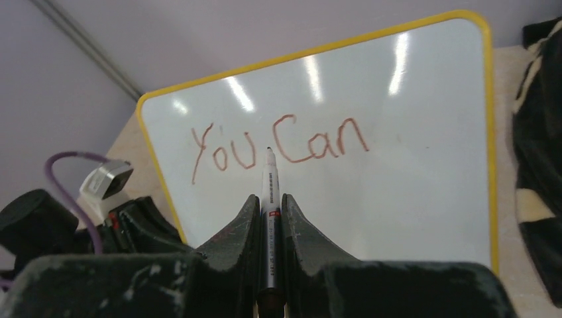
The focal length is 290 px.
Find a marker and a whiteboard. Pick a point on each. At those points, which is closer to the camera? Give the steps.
Marker: at (272, 301), depth ≈ 9.6 cm
Whiteboard: at (366, 107), depth ≈ 25.6 cm
Comparison: 9.6 < 25.6
Closer to the camera: marker
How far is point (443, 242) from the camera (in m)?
0.280
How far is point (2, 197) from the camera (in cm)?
59.9
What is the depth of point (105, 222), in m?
0.357
